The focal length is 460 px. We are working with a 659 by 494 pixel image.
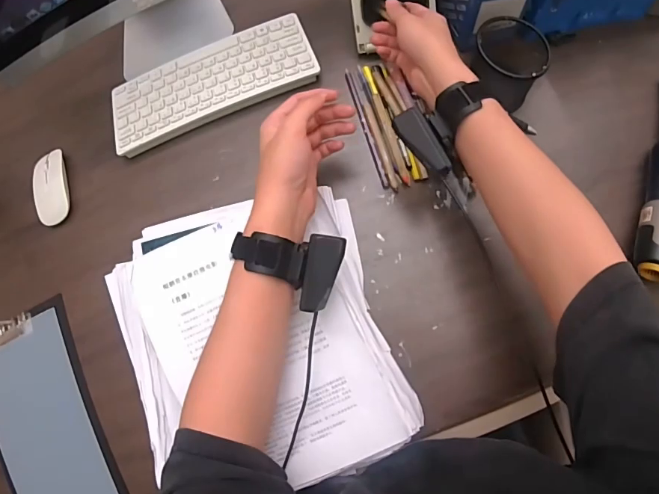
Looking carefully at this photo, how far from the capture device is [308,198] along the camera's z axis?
16.81 inches

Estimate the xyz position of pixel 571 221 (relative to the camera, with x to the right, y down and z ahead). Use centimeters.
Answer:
(18.7, -2.1, 32.1)

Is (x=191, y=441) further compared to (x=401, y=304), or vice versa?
(x=401, y=304)

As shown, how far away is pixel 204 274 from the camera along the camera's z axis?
0.491 m

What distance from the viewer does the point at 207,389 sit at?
0.372 m

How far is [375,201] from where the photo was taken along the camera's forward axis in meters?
0.529

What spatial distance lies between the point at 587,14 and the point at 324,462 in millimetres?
673

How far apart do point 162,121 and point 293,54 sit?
18.9 cm

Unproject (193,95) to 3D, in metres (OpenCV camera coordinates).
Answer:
(-0.178, -0.197, 0.557)

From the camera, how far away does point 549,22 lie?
51.3 centimetres

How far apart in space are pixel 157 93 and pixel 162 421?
42.2 centimetres

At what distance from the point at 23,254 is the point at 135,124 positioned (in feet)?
0.832

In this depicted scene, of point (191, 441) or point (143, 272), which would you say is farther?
point (143, 272)

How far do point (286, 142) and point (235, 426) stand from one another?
0.818 feet

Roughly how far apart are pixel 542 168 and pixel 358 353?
25.4 centimetres

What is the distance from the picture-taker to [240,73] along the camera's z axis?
1.825 ft

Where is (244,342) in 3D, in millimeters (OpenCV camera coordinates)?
(-74, 82, 383)

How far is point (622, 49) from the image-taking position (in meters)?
0.551

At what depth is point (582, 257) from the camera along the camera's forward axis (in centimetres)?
31.4

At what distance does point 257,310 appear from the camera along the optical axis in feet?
1.282
